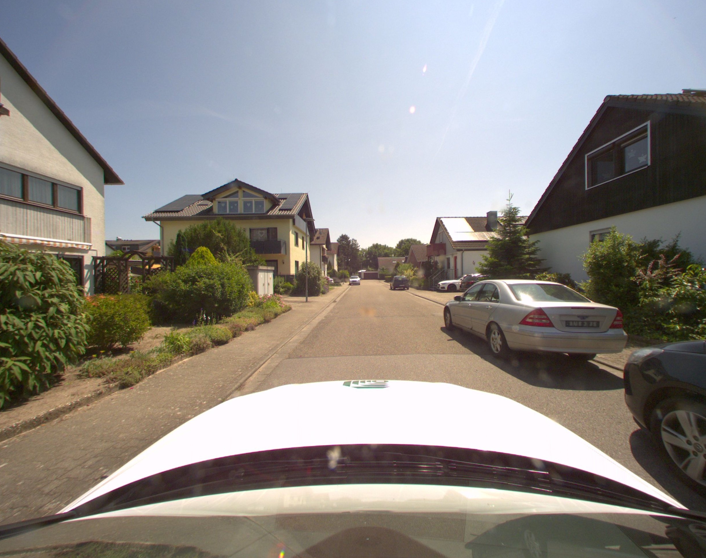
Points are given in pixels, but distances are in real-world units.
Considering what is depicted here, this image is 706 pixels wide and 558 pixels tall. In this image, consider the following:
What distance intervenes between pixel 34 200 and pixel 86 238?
1.83m

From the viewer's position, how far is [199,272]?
8.78 metres

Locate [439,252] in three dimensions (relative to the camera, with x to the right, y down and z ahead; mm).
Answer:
(8749, -2691, 28044)

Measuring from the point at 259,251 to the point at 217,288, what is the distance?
14873 millimetres

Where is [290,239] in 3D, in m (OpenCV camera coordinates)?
(-5.44, -3.44, 24.67)

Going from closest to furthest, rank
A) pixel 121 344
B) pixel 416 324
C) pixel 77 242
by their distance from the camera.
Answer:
pixel 121 344 < pixel 416 324 < pixel 77 242

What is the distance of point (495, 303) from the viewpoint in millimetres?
5078

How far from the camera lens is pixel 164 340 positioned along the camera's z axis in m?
6.30

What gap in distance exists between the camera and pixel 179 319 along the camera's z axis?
28.8 feet

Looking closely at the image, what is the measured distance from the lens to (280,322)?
930 cm

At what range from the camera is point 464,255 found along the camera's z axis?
24.4m

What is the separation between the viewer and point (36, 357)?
333 cm

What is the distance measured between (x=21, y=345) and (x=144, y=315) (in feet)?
7.65

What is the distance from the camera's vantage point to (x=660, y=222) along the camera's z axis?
25.5 ft

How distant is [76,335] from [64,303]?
0.44 metres

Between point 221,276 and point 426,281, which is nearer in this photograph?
point 221,276

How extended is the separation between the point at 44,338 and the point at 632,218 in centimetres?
1381

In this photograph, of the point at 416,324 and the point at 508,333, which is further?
the point at 416,324

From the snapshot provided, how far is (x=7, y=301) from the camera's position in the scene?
3.21 metres

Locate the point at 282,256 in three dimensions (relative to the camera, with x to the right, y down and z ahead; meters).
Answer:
(-6.10, -1.97, 24.51)

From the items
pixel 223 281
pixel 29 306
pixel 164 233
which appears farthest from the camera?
pixel 164 233

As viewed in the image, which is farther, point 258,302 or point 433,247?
point 433,247

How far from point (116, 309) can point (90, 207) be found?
10.1 meters
